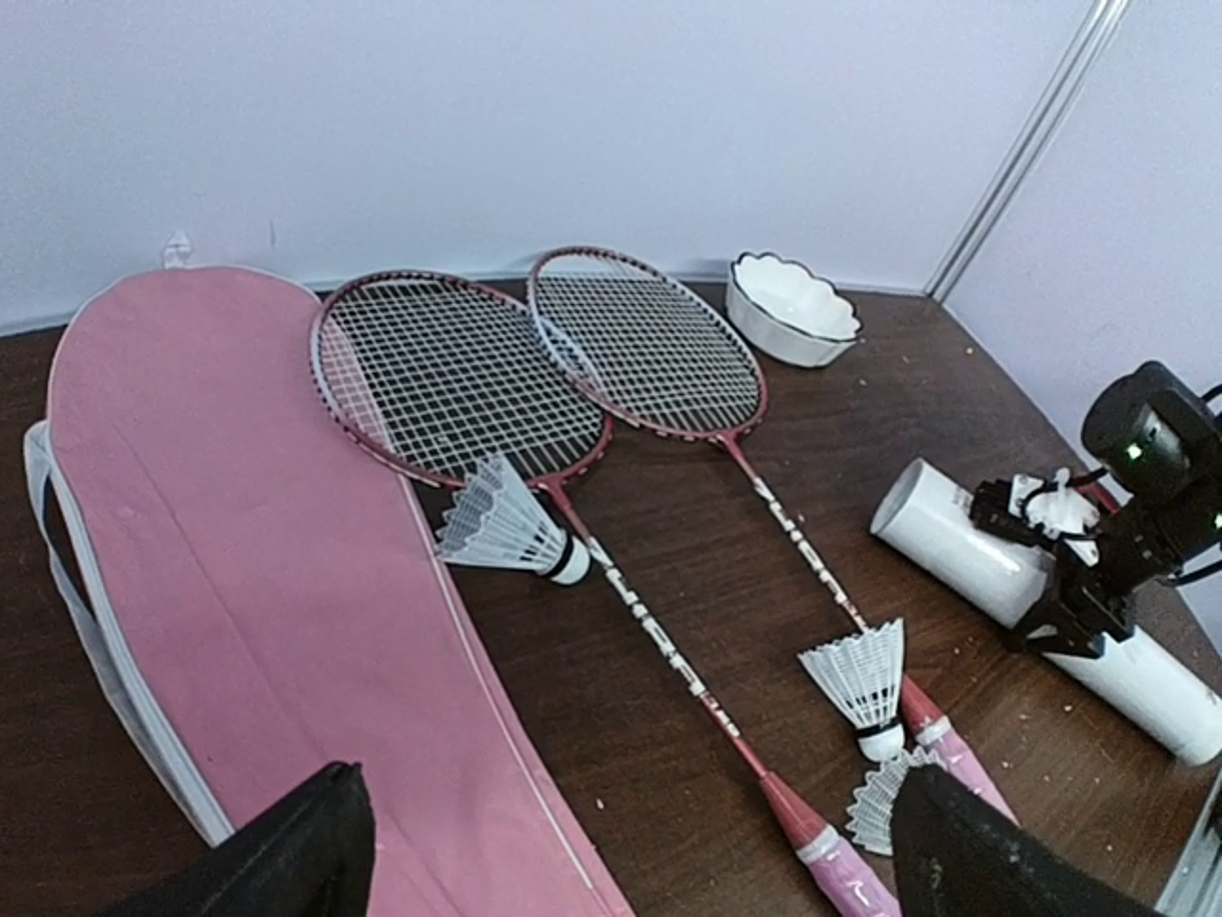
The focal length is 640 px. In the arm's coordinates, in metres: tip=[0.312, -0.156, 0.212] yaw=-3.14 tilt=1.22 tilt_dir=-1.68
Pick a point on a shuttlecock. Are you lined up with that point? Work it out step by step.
Shuttlecock: pixel (860, 669)
Where the gripper would land, going straight down: (503, 912)
Gap right in the picture ≈ 0.174 m
Gap up in the picture ≈ 0.127 m
Picture right, in the arm's axes = (cos(yaw), sin(yaw)) = (cos(-3.14), sin(-3.14)) = (-1.000, -0.002)
Picture up, in the arm's axes = (-sin(yaw), cos(yaw)) = (0.002, -1.000)
Move = gap right · picture right + gap up · picture up = 0.174 · (-1.000, -0.002) + 0.127 · (0.002, -1.000) = (-0.174, -0.127) m
New position = tip + move = (0.312, -0.156) + (-0.174, -0.127) = (0.138, -0.283) m
Length of the move = √((-0.174)² + (-0.127)²) = 0.215 m
Lined up (within 0.02 m)? 0.215 ≥ 0.02, so no
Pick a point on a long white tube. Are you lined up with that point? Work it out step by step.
Long white tube: pixel (923, 520)
Where the gripper would land, going straight down: (503, 912)
Gap right in the picture ≈ 0.250 m
Gap up in the picture ≈ 0.243 m
Picture right, in the arm's axes = (cos(yaw), sin(yaw)) = (cos(-3.14), sin(-3.14)) = (-1.000, -0.002)
Picture up, in the arm's axes = (-sin(yaw), cos(yaw)) = (0.002, -1.000)
Move = gap right · picture right + gap up · picture up = 0.250 · (-1.000, -0.002) + 0.243 · (0.002, -1.000) = (-0.250, -0.243) m
New position = tip + move = (0.312, -0.156) + (-0.250, -0.243) = (0.062, -0.399) m
Length of the move = √((-0.250)² + (-0.243)²) = 0.349 m
Lined up (within 0.02 m)? 0.349 ≥ 0.02, so no
